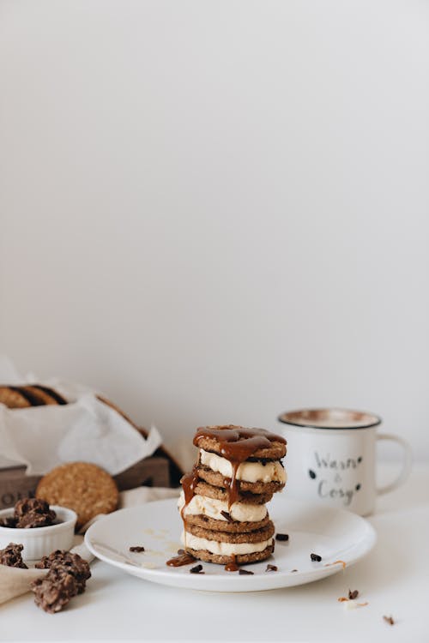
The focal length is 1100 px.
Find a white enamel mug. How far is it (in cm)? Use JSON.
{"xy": [336, 458], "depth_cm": 92.0}
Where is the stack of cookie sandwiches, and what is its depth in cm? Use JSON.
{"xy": [232, 494], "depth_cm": 76.7}
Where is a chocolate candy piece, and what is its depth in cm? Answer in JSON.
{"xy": [67, 567], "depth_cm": 73.9}
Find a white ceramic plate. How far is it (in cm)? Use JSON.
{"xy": [286, 555], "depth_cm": 80.1}
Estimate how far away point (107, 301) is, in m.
1.140
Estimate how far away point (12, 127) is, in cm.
113.2
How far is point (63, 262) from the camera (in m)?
1.138
